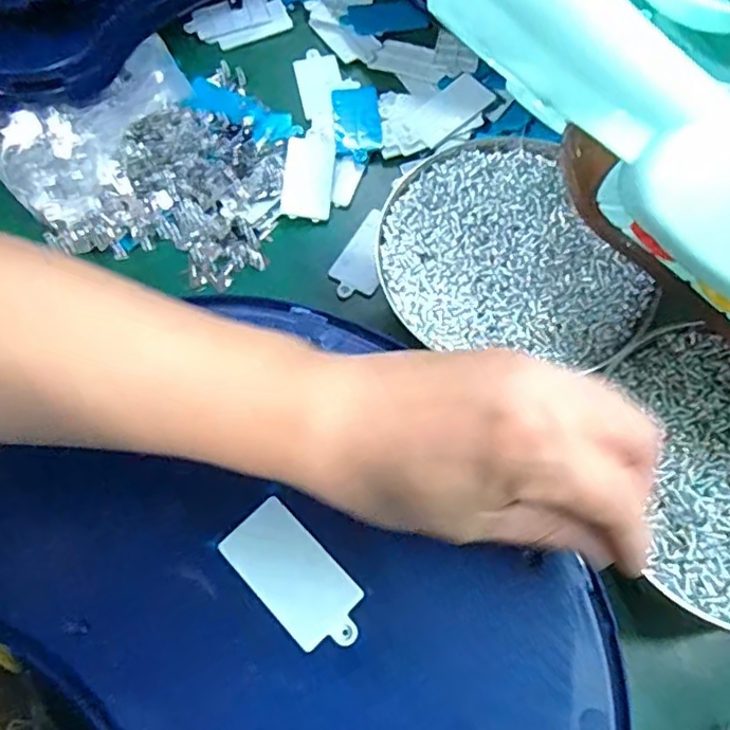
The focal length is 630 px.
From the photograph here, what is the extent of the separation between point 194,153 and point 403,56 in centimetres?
17.5

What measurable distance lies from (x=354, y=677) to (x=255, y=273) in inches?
9.88

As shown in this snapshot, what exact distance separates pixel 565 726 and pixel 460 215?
9.81 inches

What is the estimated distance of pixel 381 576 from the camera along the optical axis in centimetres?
26.7

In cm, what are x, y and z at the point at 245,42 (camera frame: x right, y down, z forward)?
(-9.4, -25.3, 49.3)

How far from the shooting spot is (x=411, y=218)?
0.350 metres

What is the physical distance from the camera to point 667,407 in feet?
1.003

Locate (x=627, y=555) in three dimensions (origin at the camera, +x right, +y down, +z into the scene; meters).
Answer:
(0.089, 0.065, 0.213)

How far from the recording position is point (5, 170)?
421mm

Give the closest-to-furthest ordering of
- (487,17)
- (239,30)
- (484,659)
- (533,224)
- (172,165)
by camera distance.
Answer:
(487,17)
(484,659)
(533,224)
(172,165)
(239,30)

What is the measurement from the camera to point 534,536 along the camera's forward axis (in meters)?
0.219

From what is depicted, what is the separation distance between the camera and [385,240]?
345mm

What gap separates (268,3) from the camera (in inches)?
19.53

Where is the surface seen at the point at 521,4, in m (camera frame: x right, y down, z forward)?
(0.054, -0.124, 0.216)

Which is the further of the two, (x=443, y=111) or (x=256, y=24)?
(x=256, y=24)

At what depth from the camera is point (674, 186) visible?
0.778 feet

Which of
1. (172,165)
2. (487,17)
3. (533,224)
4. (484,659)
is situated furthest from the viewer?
(172,165)

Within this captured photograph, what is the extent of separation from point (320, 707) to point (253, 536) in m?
0.073

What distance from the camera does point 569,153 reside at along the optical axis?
279 millimetres

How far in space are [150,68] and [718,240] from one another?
36.9 centimetres

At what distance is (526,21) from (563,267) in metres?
0.138

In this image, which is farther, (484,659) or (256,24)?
(256,24)

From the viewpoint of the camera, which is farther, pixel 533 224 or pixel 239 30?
pixel 239 30
